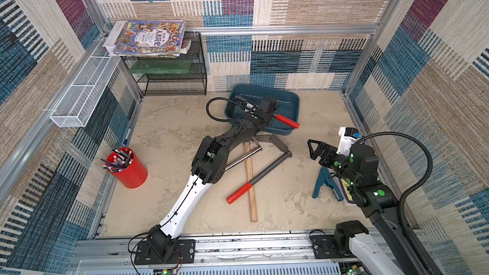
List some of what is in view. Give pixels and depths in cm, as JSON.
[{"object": "black wire shelf rack", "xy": [190, 83], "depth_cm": 121.6}, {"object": "green board on shelf", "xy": [141, 66], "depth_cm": 101.2}]
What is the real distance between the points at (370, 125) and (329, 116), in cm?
19.1
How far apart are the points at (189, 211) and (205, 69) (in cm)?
70.4
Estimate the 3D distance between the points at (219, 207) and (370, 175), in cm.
53.8
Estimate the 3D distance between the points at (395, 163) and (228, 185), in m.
0.709
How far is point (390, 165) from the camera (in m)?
0.946
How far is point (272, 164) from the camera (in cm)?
93.4
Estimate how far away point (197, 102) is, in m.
1.193
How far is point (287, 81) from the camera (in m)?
1.233
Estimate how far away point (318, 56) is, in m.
1.109
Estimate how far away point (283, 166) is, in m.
0.952
